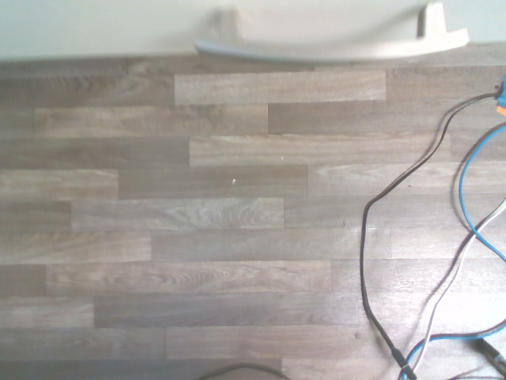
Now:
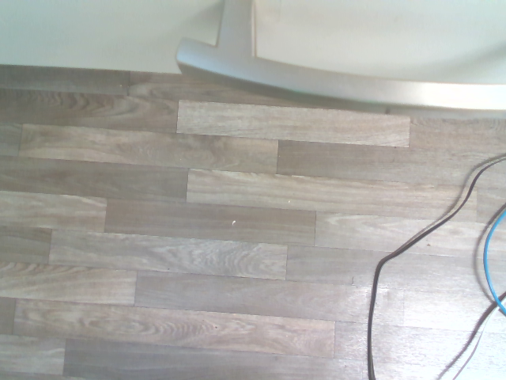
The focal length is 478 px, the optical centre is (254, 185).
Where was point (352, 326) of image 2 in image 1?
[346, 263]
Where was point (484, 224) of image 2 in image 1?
[458, 163]
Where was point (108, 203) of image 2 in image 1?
[120, 174]
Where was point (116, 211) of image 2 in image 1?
[127, 180]
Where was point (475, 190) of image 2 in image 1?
[448, 133]
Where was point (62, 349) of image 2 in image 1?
[91, 305]
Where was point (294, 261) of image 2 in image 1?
[290, 211]
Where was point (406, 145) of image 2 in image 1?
[384, 97]
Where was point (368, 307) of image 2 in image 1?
[359, 245]
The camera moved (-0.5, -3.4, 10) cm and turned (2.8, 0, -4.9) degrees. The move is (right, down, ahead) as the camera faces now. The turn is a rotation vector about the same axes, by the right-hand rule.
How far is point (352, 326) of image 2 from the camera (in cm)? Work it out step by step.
Same point in image 1: (346, 263)
Lens distortion: small
With the camera's turn undone = (346, 263) rotated by (-2.8, 0, 4.9) degrees = (339, 295)
Disparity in y = 295 - 326 = -31 px
Pixels from centre = 295 - 185 = 110 px
Depth = (focal length * move down - pixels from centre * move ahead) / disparity = (478 * (-3.4) - 110 * 10) / (-31) = (-1625.2 - 1100) / (-31) = -2725.2 / (-31) = 87.9 cm
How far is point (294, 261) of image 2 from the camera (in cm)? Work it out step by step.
Same point in image 1: (290, 211)
Lens distortion: small
With the camera's turn undone = (290, 211) rotated by (-2.8, 0, 4.9) degrees = (287, 237)
Disparity in y = 237 - 261 = -24 px
Pixels from centre = 237 - 185 = 52 px
Depth = (focal length * move down - pixels from centre * move ahead) / disparity = (478 * (-3.4) - 52 * 10) / (-24) = (-1625.2 - 520) / (-24) = -2145.2 / (-24) = 89.4 cm
